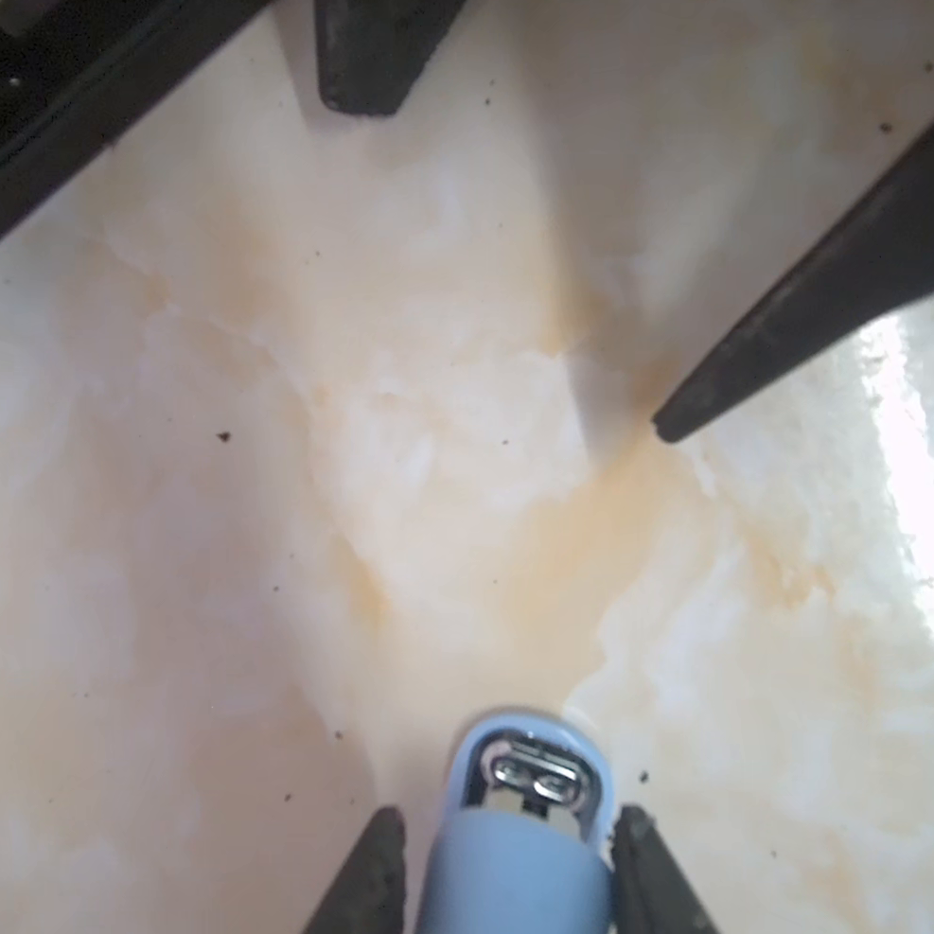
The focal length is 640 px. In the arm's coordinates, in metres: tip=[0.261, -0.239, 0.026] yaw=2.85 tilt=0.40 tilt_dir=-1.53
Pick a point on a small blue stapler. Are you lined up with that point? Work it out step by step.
Small blue stapler: pixel (506, 904)
Where the gripper would land: (500, 846)
Error right in the image: about 0.003 m
Error up in the image: about 0.004 m
Image right, in the arm's axes = (cos(yaw), sin(yaw)) = (cos(2.85), sin(2.85)) = (-0.958, 0.287)
Image up, in the arm's axes = (-sin(yaw), cos(yaw)) = (-0.287, -0.958)
Move = error right * image right + error up * image up = 0.003 * (-0.958, 0.287) + 0.004 * (-0.287, -0.958) = (-0.004, -0.003) m
Target = tip + move = (0.261, -0.239) + (-0.004, -0.003) = (0.257, -0.242) m
Length of the move = sqrt((-0.004)^2 + (-0.003)^2) = 0.005 m
Lined up (within 0.02 m)? 0.005 < 0.02, so yes
